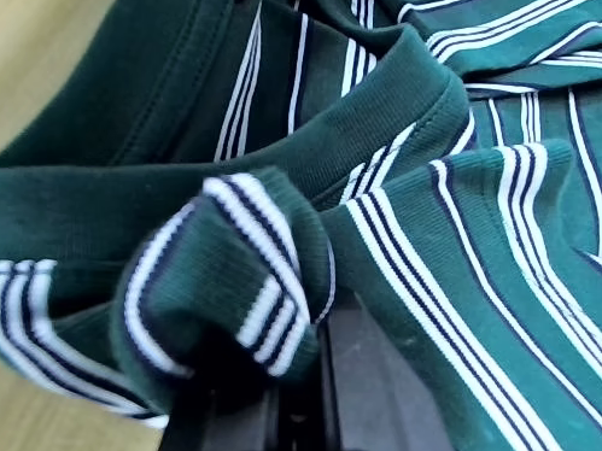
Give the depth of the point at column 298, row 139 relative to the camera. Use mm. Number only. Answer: 107
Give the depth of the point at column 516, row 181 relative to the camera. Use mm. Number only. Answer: 115
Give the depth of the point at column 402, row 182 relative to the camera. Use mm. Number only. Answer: 104
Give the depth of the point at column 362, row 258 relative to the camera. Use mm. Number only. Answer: 93
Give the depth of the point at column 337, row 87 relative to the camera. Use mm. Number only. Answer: 126
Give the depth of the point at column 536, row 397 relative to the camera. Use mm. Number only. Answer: 95
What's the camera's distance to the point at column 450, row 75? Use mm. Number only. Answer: 123
